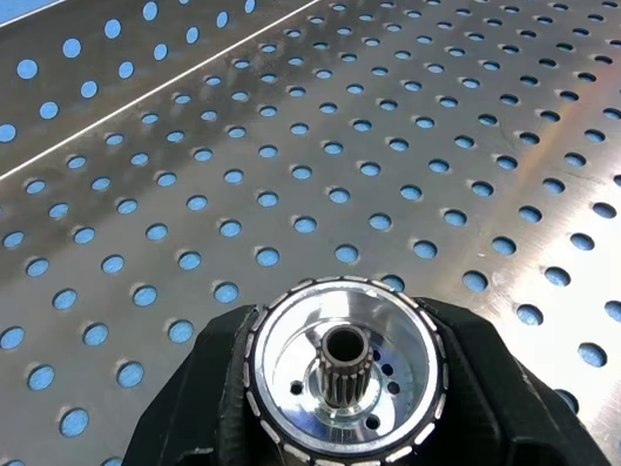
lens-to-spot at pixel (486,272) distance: 0.134 metres
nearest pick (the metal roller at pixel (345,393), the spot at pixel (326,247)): the metal roller at pixel (345,393)
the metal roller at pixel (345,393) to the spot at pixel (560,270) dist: 0.089 metres
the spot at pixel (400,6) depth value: 0.236 metres
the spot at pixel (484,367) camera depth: 0.073 metres
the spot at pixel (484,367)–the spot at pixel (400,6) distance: 0.211 metres
